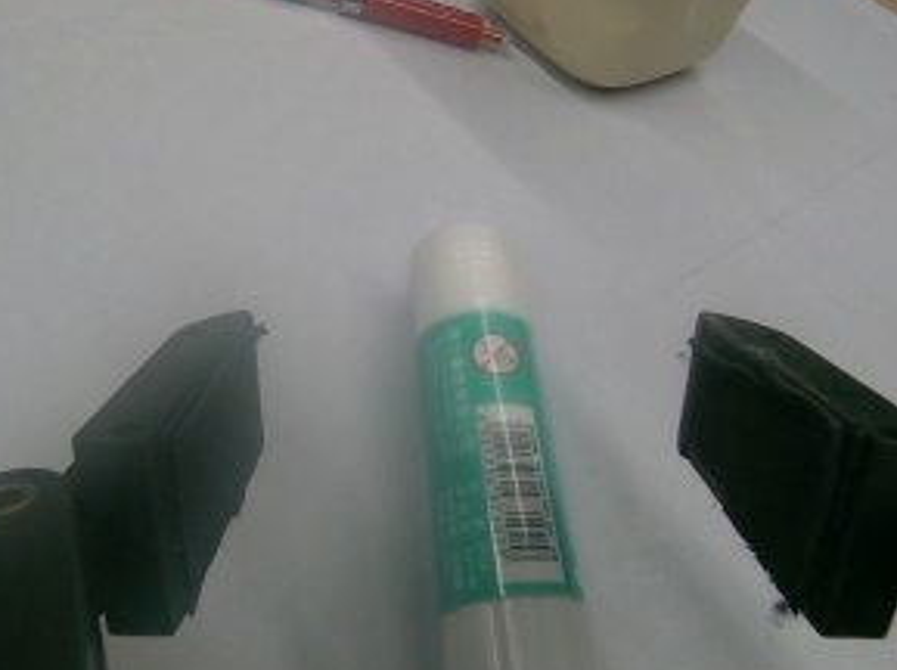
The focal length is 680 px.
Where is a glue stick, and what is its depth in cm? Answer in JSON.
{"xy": [516, 656], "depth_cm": 10.3}
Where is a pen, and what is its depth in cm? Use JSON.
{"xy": [380, 13], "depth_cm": 23.8}
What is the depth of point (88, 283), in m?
0.153
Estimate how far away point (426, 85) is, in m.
0.226
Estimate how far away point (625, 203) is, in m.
0.211
